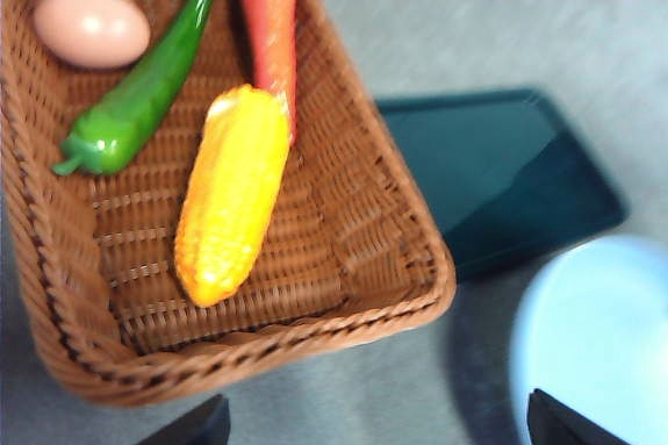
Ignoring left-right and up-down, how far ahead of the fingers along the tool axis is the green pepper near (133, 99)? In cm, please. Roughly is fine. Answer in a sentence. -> The remaining forward travel before the fingers are even with the green pepper near (133, 99) is 20 cm.
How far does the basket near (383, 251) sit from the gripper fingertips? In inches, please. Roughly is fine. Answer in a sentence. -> Measured at the fingertips, my distance to the basket near (383, 251) is 8 in.
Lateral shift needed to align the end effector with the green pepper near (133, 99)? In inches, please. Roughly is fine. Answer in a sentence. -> Measured left/right from the fingertips, the green pepper near (133, 99) sits 5 in left.
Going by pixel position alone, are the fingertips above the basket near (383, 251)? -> No.
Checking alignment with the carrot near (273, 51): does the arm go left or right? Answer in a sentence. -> Aligning the TCP with the carrot near (273, 51) requires a shift to the left.
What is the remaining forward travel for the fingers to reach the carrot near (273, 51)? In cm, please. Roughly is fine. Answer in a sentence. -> Along the tool axis, the carrot near (273, 51) sits beyond the tool tip by 26 cm.
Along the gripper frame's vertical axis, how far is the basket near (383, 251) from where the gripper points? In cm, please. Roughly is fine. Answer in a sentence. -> The up/down offset of the basket near (383, 251) from the tool axis, in the end effector's frame, is 2 cm down.
